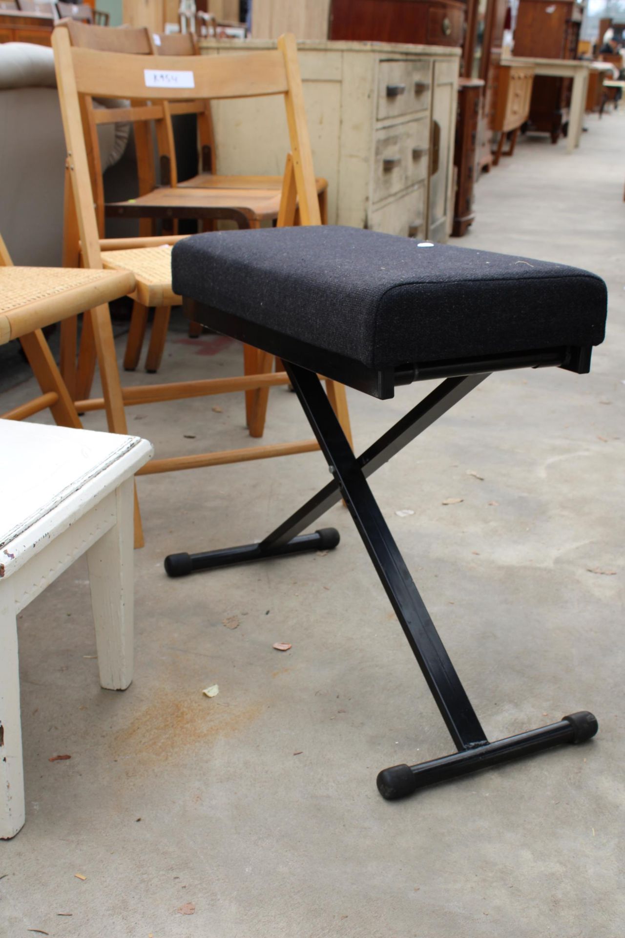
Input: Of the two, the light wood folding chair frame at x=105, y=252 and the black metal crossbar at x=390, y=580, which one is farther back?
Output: the light wood folding chair frame
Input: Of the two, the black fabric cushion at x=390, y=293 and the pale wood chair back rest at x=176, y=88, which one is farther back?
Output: the pale wood chair back rest
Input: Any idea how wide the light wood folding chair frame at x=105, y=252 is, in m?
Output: approx. 0.38 m
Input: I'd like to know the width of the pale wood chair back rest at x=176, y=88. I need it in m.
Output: approx. 0.39 m
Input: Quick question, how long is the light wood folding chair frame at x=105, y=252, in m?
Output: approx. 0.77 m
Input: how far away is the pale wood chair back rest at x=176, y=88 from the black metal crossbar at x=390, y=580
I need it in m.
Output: approx. 1.00 m
